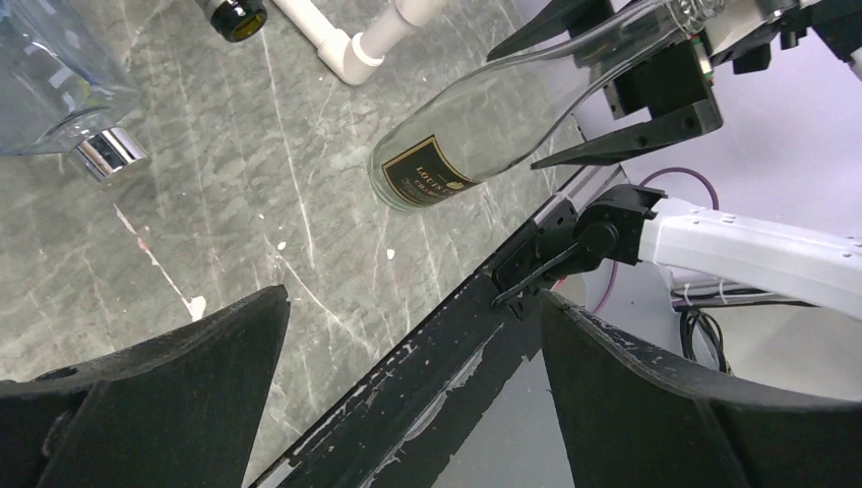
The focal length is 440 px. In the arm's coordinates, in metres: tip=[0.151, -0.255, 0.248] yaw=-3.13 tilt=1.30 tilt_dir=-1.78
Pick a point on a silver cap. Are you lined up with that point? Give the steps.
Silver cap: at (109, 151)
Spot straight below the gripper: (230, 350)
Offset right in the image: about -0.098 m
Offset up in the image: about 0.091 m
Image right, in the arm's axes = (cos(yaw), sin(yaw)) = (cos(-3.13), sin(-3.13)) = (-1.000, -0.012)
Image up, in the arm's axes = (-sin(yaw), cos(yaw)) = (0.012, -1.000)
Move = offset right * image right + offset up * image up = -0.098 * (-1.000, -0.012) + 0.091 * (0.012, -1.000) = (0.099, -0.090) m
Goal = tip + move = (0.151, -0.255) + (0.099, -0.090) = (0.250, -0.345) m
Distance to move = sqrt(0.099^2 + (-0.090)^2) = 0.134 m
Lined up (within 0.02 m)? 0.134 >= 0.02, so no
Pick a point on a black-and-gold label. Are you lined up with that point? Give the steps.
Black-and-gold label: at (423, 178)
Spot straight below the gripper: (230, 350)
Offset right in the image: about 0.110 m
Offset up in the image: about 0.141 m
Image right, in the arm's axes = (cos(yaw), sin(yaw)) = (cos(-3.13), sin(-3.13)) = (-1.000, -0.012)
Image up, in the arm's axes = (-sin(yaw), cos(yaw)) = (0.012, -1.000)
Move = offset right * image right + offset up * image up = 0.110 * (-1.000, -0.012) + 0.141 * (0.012, -1.000) = (-0.108, -0.142) m
Goal = tip + move = (0.151, -0.255) + (-0.108, -0.142) = (0.043, -0.397) m
Distance to move = sqrt((-0.108)^2 + (-0.142)^2) = 0.178 m
Lined up (within 0.02 m)? 0.178 >= 0.02, so no
